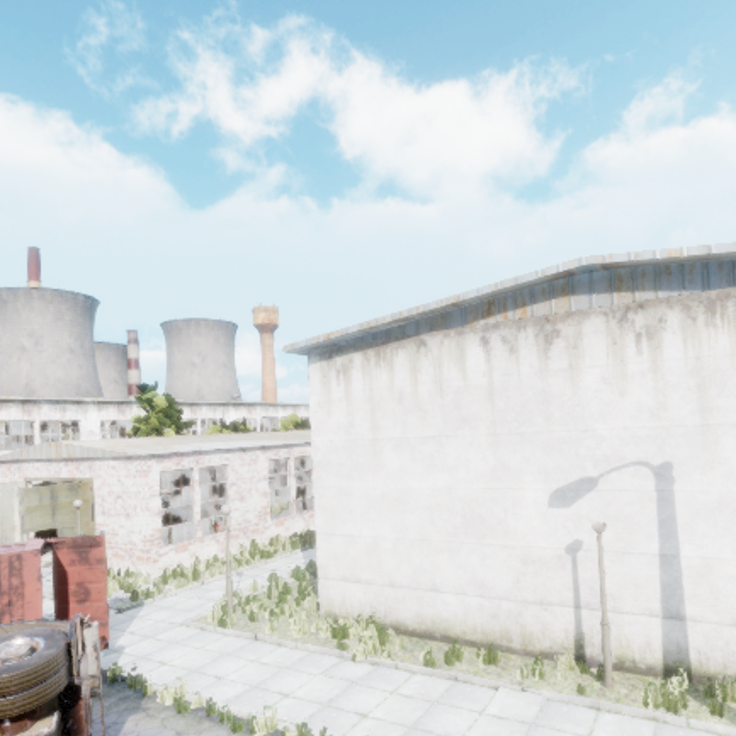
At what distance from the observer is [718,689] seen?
29.9ft

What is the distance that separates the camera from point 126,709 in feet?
36.6

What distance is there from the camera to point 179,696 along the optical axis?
1133 cm

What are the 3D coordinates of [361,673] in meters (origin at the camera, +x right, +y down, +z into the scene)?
(-0.14, 6.97, 11.82)

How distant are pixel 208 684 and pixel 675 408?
11906mm

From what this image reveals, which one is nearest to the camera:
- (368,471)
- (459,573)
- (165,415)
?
(459,573)

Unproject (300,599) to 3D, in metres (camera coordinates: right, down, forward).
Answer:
(-2.16, 7.55, 17.22)

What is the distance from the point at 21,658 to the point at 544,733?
27.7 feet

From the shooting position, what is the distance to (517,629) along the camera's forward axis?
12292mm

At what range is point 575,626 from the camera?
455 inches

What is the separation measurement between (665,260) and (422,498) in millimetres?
7915

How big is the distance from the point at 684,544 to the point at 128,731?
1163 cm

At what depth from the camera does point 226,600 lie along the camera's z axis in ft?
56.5

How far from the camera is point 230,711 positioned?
10263mm

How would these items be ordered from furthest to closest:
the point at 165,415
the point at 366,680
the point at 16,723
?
the point at 165,415 → the point at 366,680 → the point at 16,723

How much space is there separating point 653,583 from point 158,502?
62.1ft

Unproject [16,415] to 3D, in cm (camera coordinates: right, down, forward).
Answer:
(-3107, 456, 5058)

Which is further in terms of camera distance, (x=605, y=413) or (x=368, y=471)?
(x=368, y=471)

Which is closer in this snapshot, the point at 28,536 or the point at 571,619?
the point at 571,619

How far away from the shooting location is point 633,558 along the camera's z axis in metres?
11.0

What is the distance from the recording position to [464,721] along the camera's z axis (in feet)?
31.4

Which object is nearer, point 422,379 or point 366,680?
point 366,680

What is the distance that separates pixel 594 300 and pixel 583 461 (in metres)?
3.62
